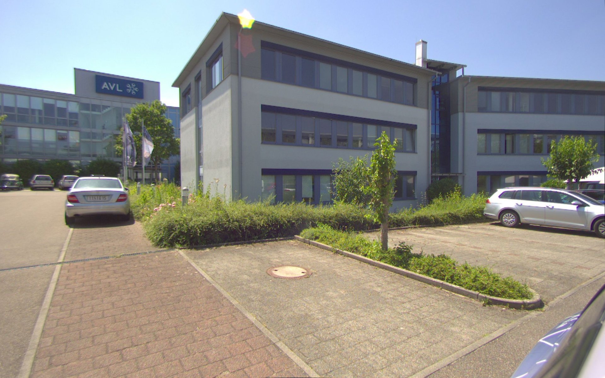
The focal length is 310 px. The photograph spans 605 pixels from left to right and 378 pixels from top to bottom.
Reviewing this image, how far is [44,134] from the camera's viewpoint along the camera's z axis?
3809 centimetres

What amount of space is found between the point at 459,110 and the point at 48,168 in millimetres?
42080

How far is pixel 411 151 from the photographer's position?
72.2ft

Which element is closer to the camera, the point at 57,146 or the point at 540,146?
the point at 540,146

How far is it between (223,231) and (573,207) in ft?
36.1

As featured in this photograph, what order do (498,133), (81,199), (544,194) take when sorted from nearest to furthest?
(81,199)
(544,194)
(498,133)

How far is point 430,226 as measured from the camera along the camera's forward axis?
1079 centimetres

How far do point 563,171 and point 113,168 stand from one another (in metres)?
42.8

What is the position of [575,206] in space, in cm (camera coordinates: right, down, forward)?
(890, 65, 1004)

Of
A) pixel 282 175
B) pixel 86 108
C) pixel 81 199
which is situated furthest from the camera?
pixel 86 108

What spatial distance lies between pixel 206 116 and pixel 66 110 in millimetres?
31214

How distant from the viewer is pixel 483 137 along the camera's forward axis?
24.6 meters

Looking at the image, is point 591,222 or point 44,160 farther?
point 44,160

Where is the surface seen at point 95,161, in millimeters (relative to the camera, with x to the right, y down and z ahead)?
(-24952, -2847, 38418)

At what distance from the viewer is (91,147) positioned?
43695mm

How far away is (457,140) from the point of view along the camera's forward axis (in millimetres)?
24509

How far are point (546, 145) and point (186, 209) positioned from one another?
94.8 feet

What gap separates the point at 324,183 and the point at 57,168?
110ft

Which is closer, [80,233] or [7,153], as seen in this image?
[80,233]

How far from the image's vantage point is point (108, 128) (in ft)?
143

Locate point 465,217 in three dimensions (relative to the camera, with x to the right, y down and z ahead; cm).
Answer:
(669, 125, 1254)

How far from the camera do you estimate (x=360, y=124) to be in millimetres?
19863

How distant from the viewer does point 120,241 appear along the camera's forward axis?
699 cm
